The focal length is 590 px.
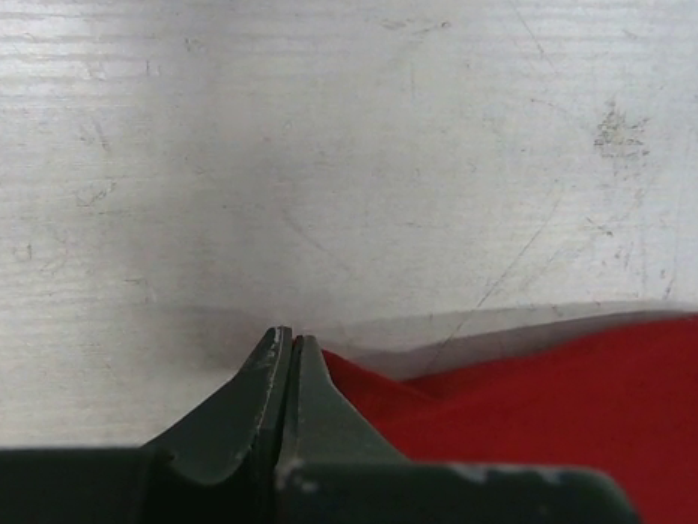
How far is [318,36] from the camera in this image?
13.3 centimetres

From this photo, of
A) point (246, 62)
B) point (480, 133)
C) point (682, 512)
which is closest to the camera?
point (246, 62)

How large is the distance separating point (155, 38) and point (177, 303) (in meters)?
0.06

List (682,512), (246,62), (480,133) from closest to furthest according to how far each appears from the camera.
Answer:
(246,62)
(480,133)
(682,512)

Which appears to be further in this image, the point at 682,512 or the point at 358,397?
the point at 682,512

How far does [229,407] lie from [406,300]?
0.08 m

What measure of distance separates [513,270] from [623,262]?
36 mm

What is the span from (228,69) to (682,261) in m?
0.14

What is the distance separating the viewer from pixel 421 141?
0.15 meters

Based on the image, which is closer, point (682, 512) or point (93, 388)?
point (93, 388)

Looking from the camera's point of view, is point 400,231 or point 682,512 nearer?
point 400,231

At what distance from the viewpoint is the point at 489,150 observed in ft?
0.51

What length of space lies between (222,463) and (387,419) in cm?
10.4

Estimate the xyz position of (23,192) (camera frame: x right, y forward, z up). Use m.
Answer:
(-0.073, 0.128, 0.016)

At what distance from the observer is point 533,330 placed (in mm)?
180

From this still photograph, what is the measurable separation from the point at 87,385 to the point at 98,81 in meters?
0.08

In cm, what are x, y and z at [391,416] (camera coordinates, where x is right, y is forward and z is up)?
(1.2, 16.8, -4.4)

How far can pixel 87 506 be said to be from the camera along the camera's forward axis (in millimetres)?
30

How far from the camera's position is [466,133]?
151 mm

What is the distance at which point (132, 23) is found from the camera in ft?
0.40

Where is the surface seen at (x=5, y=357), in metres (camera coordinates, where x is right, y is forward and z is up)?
(-0.085, 0.140, -0.024)

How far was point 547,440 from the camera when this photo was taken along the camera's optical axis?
0.605 feet

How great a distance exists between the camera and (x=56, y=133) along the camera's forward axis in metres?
0.12
